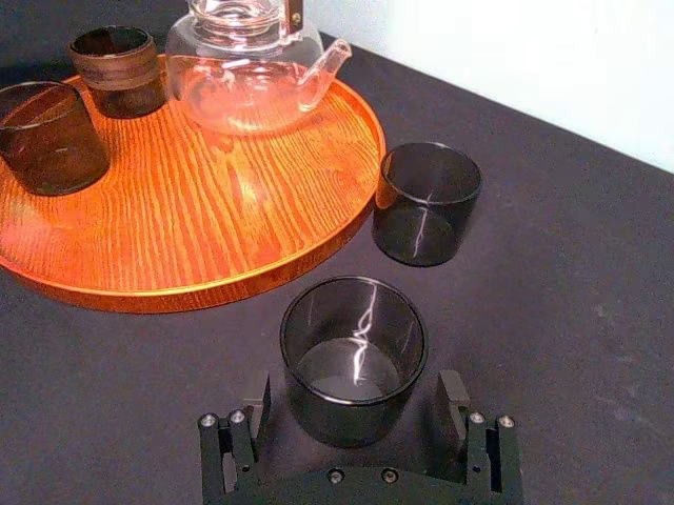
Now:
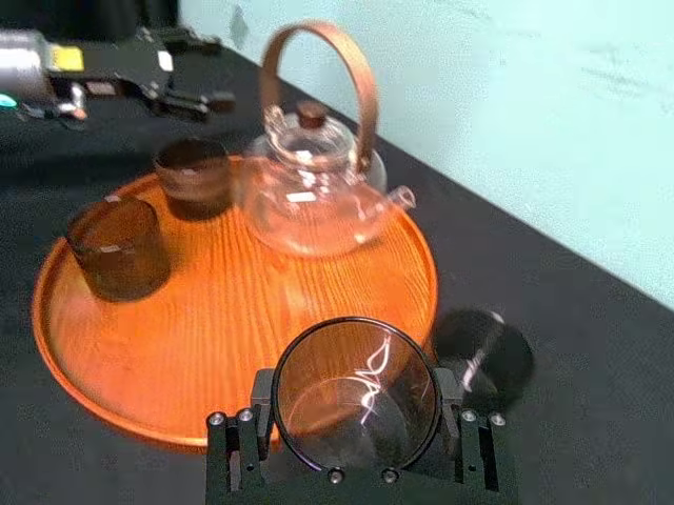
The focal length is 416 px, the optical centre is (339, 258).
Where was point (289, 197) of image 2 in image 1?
[222, 66]
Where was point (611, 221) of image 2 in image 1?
[548, 71]
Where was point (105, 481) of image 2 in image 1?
[69, 343]
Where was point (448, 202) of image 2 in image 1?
[390, 80]
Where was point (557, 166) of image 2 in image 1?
[493, 23]
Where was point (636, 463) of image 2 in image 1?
[581, 265]
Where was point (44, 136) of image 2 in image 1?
out of view
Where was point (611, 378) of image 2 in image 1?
[556, 205]
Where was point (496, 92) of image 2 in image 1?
out of view
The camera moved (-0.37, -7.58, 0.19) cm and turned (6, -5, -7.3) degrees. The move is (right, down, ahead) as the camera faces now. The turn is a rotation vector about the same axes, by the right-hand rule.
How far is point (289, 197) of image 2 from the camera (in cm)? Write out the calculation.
In image 1: (222, 66)
Lens distortion: small
With the camera's turn undone = (222, 66) rotated by (-6, 5, 7.3) degrees = (285, 109)
Parallax in y = 109 - 197 = -88 px
Pixels from centre = 109 - 258 = -149 px
Depth = (focal length * move down - pixels from centre * move ahead) / parallax = (416 * (-7.58) - (-149) * 0.19) / (-88) = (-3153.28 - (-28.31)) / (-88) = -3124.97 / (-88) = 35.5 cm
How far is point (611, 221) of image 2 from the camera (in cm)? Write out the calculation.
In image 1: (548, 71)
Lens distortion: small
With the camera's turn undone = (548, 71) rotated by (-6, 5, 7.3) degrees = (607, 143)
Parallax in y = 143 - 221 = -78 px
Pixels from centre = 143 - 258 = -115 px
Depth = (focal length * move down - pixels from centre * move ahead) / parallax = (416 * (-7.58) - (-115) * 0.19) / (-78) = (-3153.28 - (-21.85)) / (-78) = -3131.43 / (-78) = 40.1 cm
